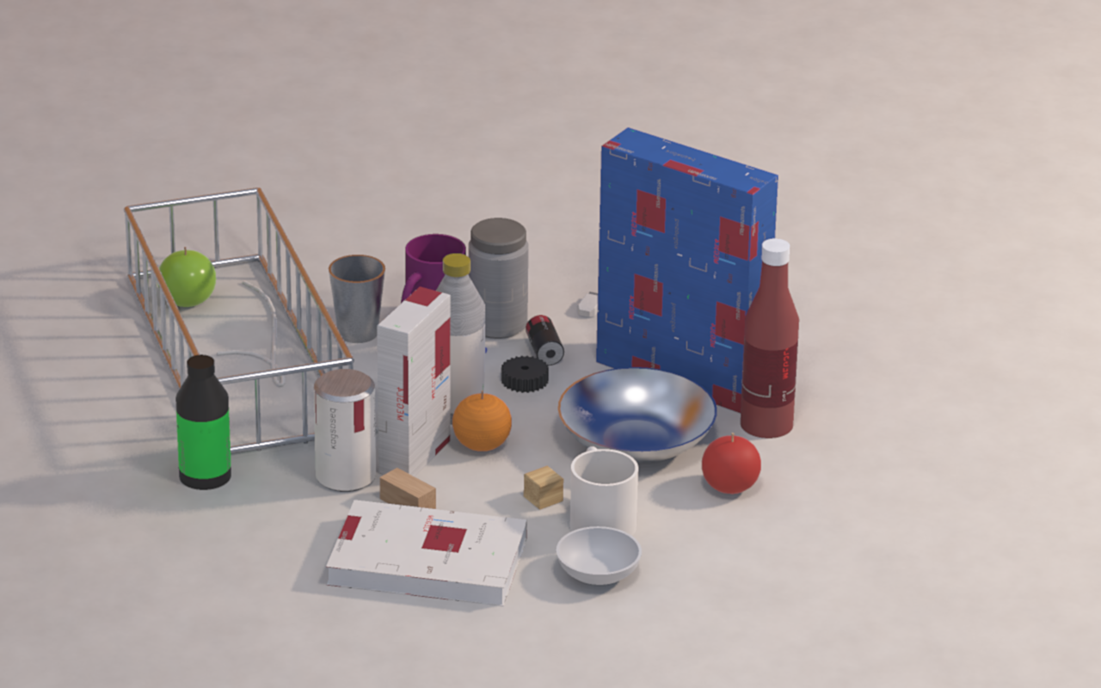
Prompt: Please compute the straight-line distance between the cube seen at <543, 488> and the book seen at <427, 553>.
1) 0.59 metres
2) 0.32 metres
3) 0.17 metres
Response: 3

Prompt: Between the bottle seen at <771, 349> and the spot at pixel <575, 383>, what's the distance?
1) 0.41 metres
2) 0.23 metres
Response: 2

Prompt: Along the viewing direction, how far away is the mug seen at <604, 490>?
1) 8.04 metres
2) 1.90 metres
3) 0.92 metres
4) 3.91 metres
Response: 4

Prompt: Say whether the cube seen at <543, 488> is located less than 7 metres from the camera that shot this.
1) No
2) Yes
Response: 2

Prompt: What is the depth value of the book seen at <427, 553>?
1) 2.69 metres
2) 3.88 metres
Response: 2

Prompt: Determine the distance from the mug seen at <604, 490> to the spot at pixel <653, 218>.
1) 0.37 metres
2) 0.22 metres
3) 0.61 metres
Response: 1

